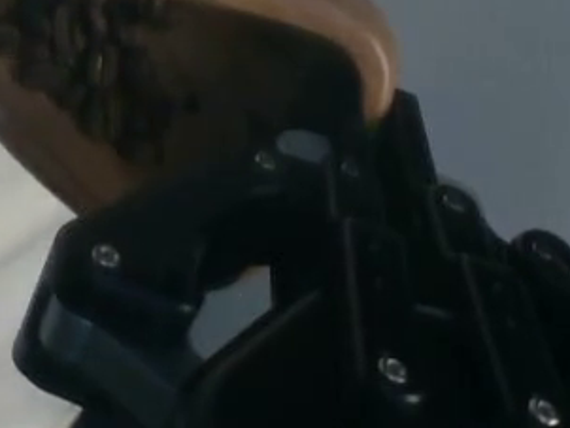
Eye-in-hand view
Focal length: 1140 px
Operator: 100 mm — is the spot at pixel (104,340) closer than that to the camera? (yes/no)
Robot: no
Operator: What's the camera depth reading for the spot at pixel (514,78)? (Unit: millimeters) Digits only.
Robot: 1147
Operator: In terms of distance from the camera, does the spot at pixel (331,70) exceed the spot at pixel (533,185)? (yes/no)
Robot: no
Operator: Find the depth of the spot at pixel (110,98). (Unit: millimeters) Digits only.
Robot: 216
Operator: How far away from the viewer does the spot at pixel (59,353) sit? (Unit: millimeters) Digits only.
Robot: 151
